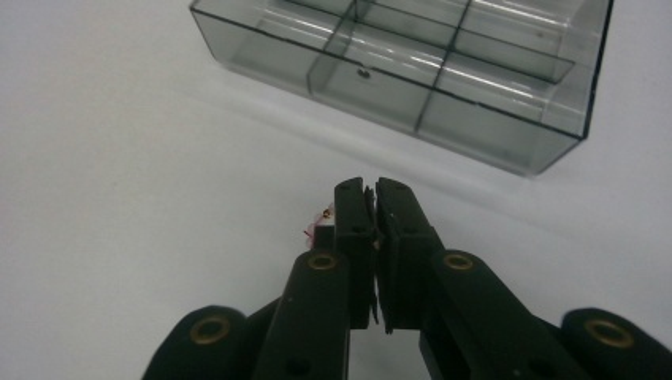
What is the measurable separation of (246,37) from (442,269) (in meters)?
0.14

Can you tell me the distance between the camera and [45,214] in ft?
0.56

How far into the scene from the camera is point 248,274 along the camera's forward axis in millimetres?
156

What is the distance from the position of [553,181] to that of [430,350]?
140 millimetres

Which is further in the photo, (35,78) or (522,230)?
(35,78)

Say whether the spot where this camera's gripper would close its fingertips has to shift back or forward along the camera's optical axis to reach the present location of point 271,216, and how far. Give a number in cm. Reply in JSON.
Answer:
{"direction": "forward", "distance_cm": 5.5}

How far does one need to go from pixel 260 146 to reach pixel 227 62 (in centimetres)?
5.4

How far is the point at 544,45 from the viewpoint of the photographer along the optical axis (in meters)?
0.20

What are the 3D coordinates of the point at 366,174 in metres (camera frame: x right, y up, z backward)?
(0.016, 0.008, -0.176)

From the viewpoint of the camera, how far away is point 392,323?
0.08 m

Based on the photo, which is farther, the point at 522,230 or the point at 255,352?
the point at 522,230

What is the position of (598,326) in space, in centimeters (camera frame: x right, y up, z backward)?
(4.4, -2.3, -5.7)

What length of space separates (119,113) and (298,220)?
12.2cm

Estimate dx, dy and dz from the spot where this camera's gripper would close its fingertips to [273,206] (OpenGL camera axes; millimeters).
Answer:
(-39, 0, -57)

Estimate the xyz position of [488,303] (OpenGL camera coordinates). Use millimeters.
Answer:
(27, -20, -61)

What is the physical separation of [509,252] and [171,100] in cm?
19.5

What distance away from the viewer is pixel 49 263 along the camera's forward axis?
16.0 centimetres

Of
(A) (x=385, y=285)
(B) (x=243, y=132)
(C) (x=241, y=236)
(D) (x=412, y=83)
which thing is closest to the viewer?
(A) (x=385, y=285)

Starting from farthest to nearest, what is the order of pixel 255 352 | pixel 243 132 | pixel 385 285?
1. pixel 243 132
2. pixel 385 285
3. pixel 255 352

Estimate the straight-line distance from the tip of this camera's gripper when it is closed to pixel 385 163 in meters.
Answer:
0.07

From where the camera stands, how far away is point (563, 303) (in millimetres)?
149

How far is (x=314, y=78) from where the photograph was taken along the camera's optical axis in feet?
0.56

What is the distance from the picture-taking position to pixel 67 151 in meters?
0.18

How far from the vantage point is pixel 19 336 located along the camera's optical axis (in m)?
0.15

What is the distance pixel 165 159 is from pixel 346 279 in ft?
0.49

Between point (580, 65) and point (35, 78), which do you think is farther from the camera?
point (35, 78)

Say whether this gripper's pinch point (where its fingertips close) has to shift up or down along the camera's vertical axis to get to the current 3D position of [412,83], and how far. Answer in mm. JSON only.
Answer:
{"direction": "up", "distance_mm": 53}
